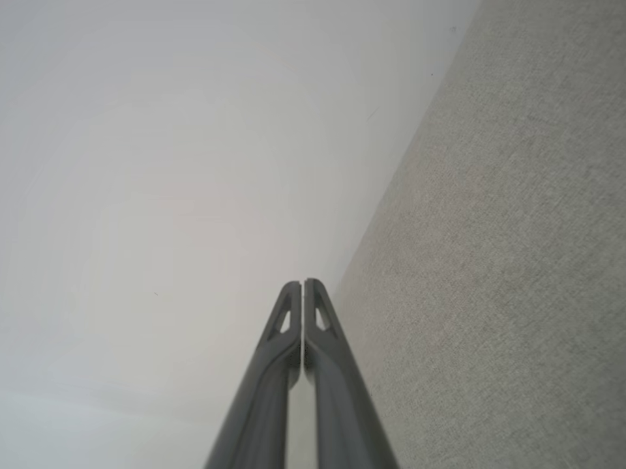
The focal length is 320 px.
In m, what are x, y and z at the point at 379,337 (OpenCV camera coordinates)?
(0.063, 0.099, 0.312)

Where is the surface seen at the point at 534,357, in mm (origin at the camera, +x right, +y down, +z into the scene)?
(111, 62, 165)

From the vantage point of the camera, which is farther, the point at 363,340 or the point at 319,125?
the point at 319,125

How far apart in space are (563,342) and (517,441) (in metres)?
0.056

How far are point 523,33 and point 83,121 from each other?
555 mm

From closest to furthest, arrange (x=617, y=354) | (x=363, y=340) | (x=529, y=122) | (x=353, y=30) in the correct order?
(x=617, y=354)
(x=529, y=122)
(x=363, y=340)
(x=353, y=30)

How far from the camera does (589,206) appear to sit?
157 mm

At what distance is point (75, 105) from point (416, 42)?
0.522 metres

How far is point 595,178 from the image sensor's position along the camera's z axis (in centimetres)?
15.7

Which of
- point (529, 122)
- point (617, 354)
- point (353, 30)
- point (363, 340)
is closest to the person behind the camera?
point (617, 354)

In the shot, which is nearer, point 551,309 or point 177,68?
point 551,309

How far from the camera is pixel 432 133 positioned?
1.072 feet

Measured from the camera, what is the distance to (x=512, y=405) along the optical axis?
169 millimetres

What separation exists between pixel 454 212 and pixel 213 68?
15.54 inches

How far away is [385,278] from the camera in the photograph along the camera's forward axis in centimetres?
33.2

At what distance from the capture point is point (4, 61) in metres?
0.408

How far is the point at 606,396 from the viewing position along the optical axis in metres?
0.133

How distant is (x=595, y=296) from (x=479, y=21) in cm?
27.7

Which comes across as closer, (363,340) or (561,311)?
(561,311)

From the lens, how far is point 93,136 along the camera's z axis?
0.481 meters

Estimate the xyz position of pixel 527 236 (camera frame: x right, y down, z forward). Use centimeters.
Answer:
(12.0, 0.1, 18.5)

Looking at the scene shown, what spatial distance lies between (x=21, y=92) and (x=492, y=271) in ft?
2.049

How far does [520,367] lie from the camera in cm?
17.0
